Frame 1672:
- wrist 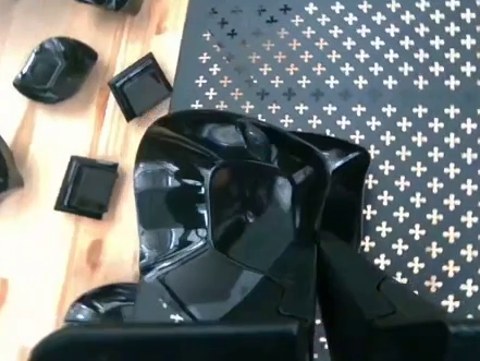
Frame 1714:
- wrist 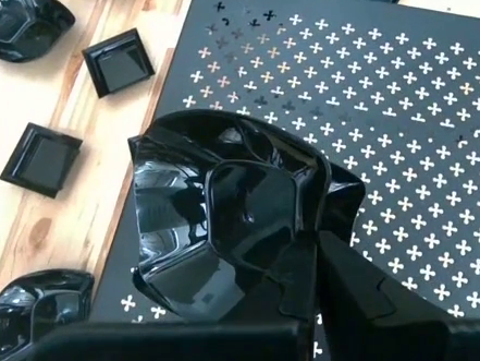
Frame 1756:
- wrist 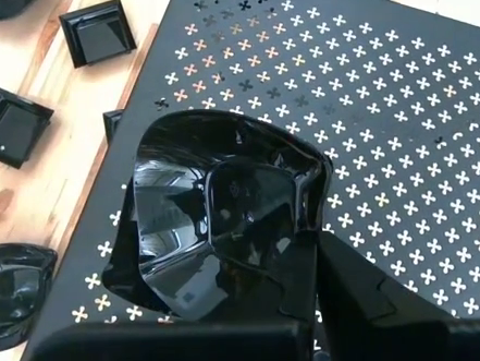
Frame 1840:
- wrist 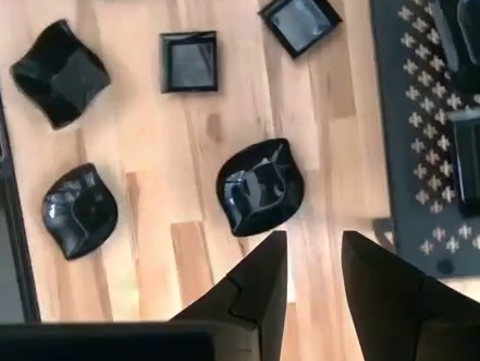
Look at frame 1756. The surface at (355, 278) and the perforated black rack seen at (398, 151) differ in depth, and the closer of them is the surface at (355, 278).
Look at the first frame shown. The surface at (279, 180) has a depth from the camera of 0.111 metres.
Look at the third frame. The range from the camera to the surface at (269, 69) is 0.199 metres.
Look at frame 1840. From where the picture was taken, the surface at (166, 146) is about 0.408 metres away.
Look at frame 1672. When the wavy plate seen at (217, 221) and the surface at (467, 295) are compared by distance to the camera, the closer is the wavy plate seen at (217, 221).
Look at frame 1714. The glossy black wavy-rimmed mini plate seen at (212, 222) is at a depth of 0.116 metres.
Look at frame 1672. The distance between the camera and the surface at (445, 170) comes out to 0.166 metres.
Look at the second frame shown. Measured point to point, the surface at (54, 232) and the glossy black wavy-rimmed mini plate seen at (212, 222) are 0.306 metres apart.
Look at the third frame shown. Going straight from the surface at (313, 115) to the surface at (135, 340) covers 0.171 metres.
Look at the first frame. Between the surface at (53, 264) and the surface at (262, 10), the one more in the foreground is the surface at (262, 10).
